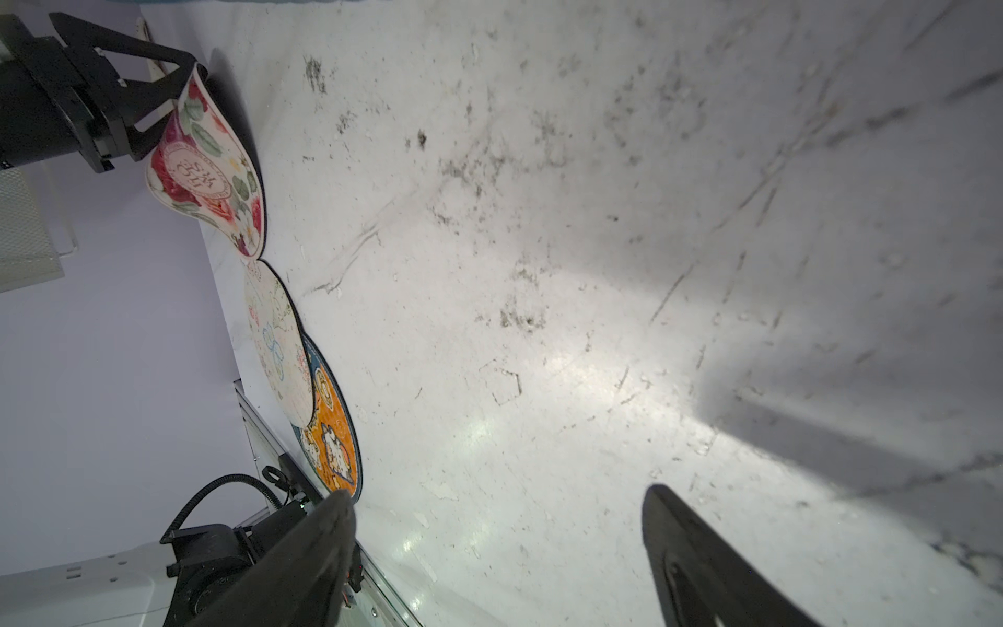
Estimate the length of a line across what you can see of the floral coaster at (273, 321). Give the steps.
True span ~ 17.0 cm
Edge pixels: (255, 260), (302, 427)
Apparent span = sqrt((302 - 255)**2 + (427 - 260)**2) = 173 px
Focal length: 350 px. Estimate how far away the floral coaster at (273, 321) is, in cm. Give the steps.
Distance from the camera = focal length * true span / apparent span = 350 * 17.0 / 173 = 34.4 cm
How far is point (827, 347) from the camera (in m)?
0.085
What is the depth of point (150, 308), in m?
0.514
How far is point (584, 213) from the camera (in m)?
0.117
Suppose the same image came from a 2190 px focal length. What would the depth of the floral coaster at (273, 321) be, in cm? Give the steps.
Distance from the camera = focal length * true span / apparent span = 2190 * 17.0 / 173 = 215.2 cm
